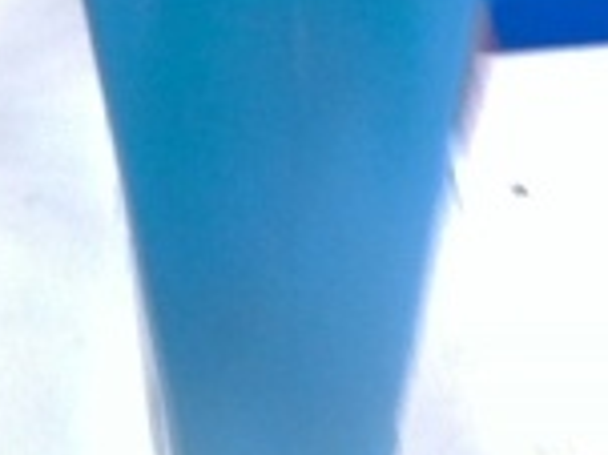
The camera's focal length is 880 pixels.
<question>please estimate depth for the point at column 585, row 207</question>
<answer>36.0 centimetres</answer>
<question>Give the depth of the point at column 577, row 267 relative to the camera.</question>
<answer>33.8 centimetres</answer>
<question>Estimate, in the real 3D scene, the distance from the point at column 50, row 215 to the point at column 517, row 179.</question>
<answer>19.0 centimetres</answer>
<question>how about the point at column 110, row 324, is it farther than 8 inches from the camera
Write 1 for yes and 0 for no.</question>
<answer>1</answer>
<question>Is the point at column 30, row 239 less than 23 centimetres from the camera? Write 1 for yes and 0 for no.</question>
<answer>0</answer>
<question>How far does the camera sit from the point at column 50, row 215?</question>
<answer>34.2 centimetres</answer>
